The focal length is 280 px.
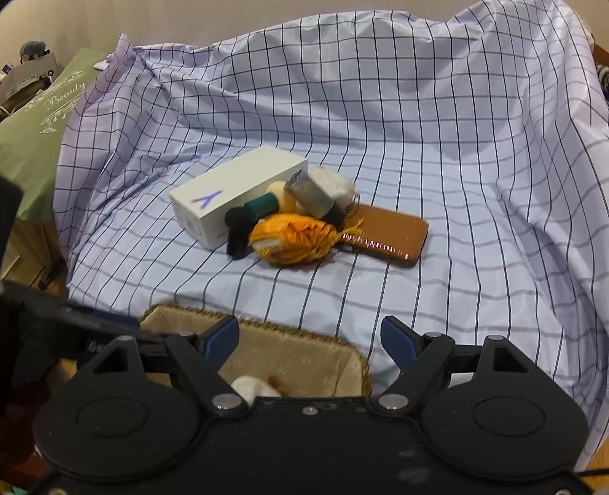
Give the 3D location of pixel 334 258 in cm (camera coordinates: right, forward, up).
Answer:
(2.3, 29.7, -0.7)

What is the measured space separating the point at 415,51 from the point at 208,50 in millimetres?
427

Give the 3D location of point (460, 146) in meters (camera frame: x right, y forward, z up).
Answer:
(0.257, 0.421, 0.183)

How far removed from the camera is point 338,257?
297mm

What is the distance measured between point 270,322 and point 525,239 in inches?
12.97

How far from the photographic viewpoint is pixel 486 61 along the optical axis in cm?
32.8

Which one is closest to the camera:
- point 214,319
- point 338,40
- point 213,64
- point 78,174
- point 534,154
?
point 214,319

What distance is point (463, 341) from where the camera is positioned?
225 mm

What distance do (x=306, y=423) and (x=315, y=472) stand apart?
0.013 meters

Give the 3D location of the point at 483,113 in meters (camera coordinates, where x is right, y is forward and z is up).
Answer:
(0.292, 0.378, 0.236)

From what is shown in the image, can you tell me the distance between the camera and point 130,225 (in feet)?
1.246

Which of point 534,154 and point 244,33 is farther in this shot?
point 244,33

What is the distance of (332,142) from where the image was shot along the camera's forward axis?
1.670 feet

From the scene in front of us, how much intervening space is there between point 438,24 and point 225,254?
0.521 metres

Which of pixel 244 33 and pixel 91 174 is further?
pixel 244 33

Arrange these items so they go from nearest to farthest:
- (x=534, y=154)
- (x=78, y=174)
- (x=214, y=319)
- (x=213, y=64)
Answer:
(x=214, y=319)
(x=534, y=154)
(x=78, y=174)
(x=213, y=64)

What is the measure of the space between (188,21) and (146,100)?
211 millimetres

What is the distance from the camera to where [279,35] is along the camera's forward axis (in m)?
0.418

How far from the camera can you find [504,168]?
1.217ft

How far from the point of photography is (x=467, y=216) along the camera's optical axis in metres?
0.348

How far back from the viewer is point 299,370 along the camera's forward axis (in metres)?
0.256

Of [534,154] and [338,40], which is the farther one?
[338,40]

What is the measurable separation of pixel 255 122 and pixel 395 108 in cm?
27.0
